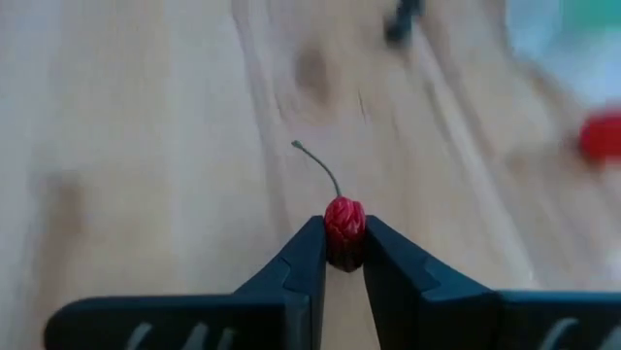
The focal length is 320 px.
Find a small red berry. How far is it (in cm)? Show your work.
Pixel: (600, 134)
Edges: (600, 111), (600, 162)
Size in the image = 162 − 111 = 51 px
Physical size ≈ 2.4 cm
Distance from the camera = focal length × physical size ÷ size in the image = 320 × 2.4 ÷ 51 = 15.1 cm
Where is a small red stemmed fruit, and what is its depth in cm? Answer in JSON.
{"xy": [343, 218], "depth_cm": 9.7}
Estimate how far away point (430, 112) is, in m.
0.153
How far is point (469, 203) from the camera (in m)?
0.134
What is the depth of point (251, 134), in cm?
14.1
